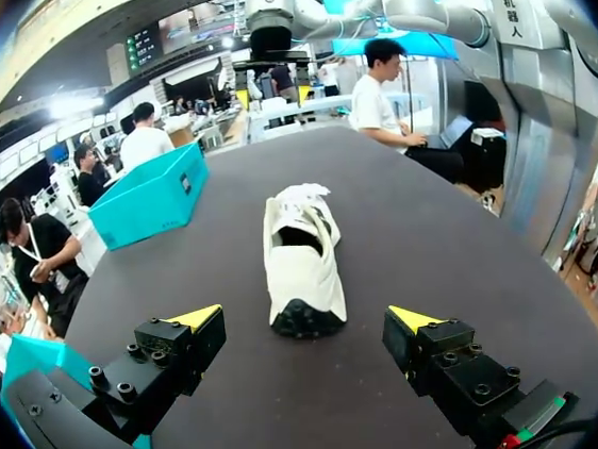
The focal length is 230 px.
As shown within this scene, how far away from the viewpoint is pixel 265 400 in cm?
18.2

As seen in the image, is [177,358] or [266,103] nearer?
[177,358]

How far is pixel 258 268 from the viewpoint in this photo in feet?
1.15

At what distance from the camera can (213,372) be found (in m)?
0.21

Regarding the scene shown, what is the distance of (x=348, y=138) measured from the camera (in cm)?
84.7

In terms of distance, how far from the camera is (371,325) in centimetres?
23.7

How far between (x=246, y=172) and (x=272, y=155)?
0.492ft

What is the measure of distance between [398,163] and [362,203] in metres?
0.24

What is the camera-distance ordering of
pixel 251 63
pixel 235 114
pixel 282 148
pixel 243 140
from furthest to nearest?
pixel 235 114 > pixel 243 140 > pixel 282 148 > pixel 251 63

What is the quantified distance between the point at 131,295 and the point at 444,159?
145.9 cm

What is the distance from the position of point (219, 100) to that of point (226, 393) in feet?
19.46

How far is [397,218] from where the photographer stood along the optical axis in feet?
1.27

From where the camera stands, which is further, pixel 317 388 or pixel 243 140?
pixel 243 140

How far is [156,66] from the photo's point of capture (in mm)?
4379

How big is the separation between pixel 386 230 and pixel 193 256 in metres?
0.36

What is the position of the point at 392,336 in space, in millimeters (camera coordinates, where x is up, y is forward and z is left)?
(-50, 86, -41)

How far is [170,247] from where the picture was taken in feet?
1.46

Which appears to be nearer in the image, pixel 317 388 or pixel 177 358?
pixel 177 358

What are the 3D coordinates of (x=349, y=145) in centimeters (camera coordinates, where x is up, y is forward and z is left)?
(28.9, 77.2, -18.3)

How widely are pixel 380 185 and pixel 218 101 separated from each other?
18.526 ft

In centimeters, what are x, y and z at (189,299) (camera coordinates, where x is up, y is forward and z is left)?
(-11.9, 31.6, 17.5)

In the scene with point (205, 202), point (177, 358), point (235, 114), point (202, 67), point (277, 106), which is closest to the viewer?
point (177, 358)

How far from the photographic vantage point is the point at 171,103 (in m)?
4.71
